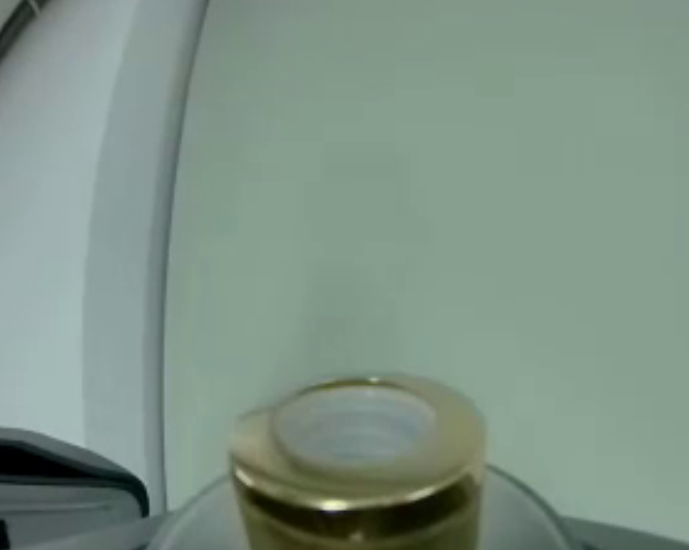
Depth comparison between the surface at (458,262) and the surface at (187,1): which is farther? Answer: The surface at (187,1)
Say which is more distant from the camera: the surface at (351,334) or the surface at (210,399). Answer: The surface at (210,399)
What's the camera's distance to the surface at (297,275)? No need to be exact. Say it as you would aloud. Answer: Five hundred forty-one millimetres
Compute the depth of the surface at (516,284) in camera coordinates. No need to be exact. Say it as you would aloud. Answer: Four hundred fourteen millimetres
Work out how far the surface at (439,225) is from the camera's viewpoint. No need to be exact. Say it as you would aloud. Answer: Four hundred sixty-seven millimetres
Distance between the surface at (297,275) and the surface at (439,225) please
No need to be exact. Say it as you would aloud. Answer: Two hundred ten millimetres
How far is the surface at (516,284) from the surface at (187,1)? No need to be exact. Say it as you would aloud. Answer: Nine hundred fifteen millimetres
